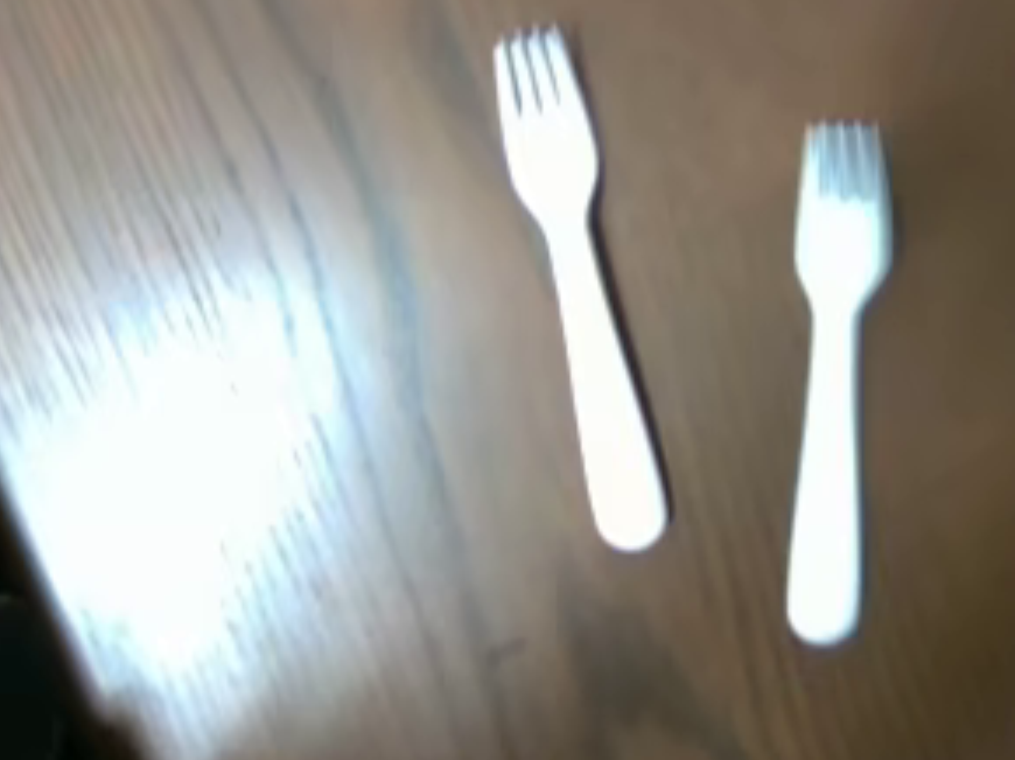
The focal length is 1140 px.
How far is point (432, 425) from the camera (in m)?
0.365
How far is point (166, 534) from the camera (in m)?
0.371
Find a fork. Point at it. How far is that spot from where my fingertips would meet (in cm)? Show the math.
Where the fingertips would meet: at (552, 663), depth: about 9.5 cm
Fork: at (537, 89), depth: about 35.7 cm
Forward = object depth - fingertip depth = 35.7 - 9.5 = 26.2 cm
Right of the fingertips: about -0.8 cm
Down from the fingertips: about -8.7 cm
Straight-line distance = sqrt(forward^2 + right^2 + down^2) = sqrt(26.2^2 + (-0.8)^2 + (-8.7)^2) = 27.6 cm
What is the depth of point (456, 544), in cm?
36.8
